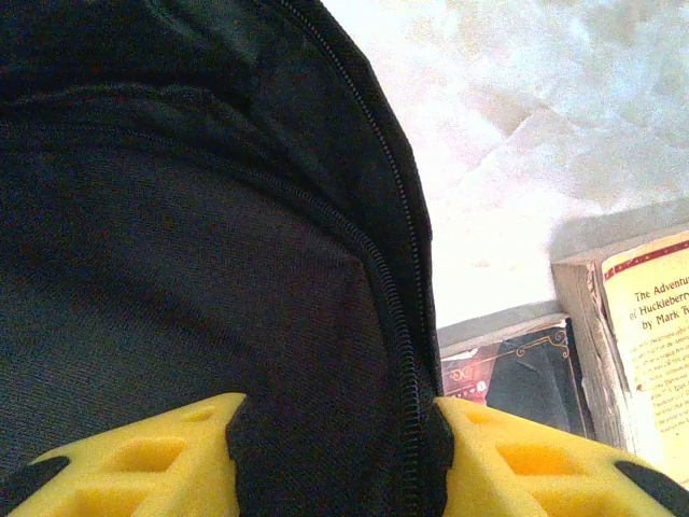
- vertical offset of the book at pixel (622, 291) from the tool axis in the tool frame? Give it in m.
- For the arm to point straight at the book at pixel (622, 291), its up/down shift in the gripper frame is 0.039 m down.
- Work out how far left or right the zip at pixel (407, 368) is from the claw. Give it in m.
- The side-to-side move that centers the gripper on the zip at pixel (407, 368) is 0.018 m to the right.
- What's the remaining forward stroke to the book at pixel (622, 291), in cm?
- The fingertips would draw even with the book at pixel (622, 291) after a forward move of 12.4 cm.
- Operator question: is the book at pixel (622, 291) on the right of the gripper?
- yes
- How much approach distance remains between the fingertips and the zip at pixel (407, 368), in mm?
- Along the gripper's pointing direction, the zip at pixel (407, 368) lies ahead of the fingertips by 20 mm.
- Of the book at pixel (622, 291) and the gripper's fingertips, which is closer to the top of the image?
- The book at pixel (622, 291) is nearer the top of the image than the gripper's fingertips.
